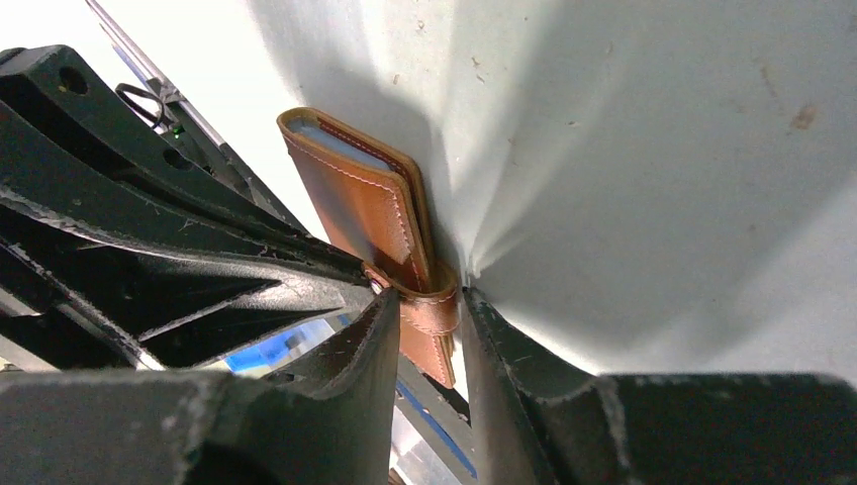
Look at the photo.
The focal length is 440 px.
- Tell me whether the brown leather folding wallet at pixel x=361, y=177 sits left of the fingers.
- yes
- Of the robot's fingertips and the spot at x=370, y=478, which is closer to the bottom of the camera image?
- the spot at x=370, y=478
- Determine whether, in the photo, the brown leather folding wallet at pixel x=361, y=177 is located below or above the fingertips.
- above
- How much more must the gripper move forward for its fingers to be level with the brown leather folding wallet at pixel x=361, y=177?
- roughly 1.8 centimeters
